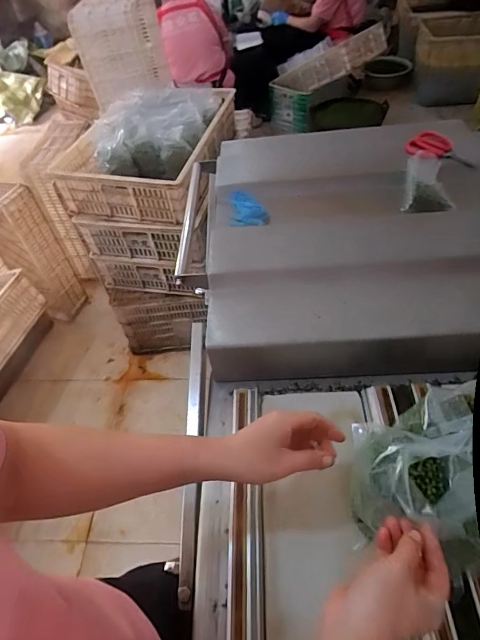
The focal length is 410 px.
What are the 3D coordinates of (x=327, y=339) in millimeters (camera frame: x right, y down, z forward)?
(139, 31, 650)

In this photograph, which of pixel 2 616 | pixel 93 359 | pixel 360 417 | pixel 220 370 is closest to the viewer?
pixel 2 616

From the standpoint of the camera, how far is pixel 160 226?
1.386 meters

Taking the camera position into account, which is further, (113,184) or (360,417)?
(113,184)

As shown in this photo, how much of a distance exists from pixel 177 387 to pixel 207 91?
4.054ft

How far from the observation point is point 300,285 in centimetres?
71.1

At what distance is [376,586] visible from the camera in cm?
33.6

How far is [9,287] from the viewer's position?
1535 millimetres

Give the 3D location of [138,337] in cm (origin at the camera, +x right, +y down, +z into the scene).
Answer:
(-44.4, 7.7, 179.2)

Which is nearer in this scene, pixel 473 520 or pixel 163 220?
pixel 473 520

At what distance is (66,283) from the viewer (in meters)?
1.943

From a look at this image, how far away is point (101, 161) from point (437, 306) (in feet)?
4.218

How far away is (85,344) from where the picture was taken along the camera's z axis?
2.045m

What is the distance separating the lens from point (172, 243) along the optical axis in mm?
1427

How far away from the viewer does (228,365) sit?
0.710 meters

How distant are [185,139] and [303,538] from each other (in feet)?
4.398

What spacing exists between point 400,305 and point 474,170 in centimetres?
42.7

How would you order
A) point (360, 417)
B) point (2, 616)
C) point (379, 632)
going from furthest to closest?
point (360, 417), point (379, 632), point (2, 616)

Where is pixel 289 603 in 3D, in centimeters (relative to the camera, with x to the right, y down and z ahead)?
(5.9, 33.5, 48.3)

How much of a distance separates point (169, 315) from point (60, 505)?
1.279m

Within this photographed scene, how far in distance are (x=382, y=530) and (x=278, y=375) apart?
33.7cm

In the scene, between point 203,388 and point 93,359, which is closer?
point 203,388

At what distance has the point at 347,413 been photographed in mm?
643
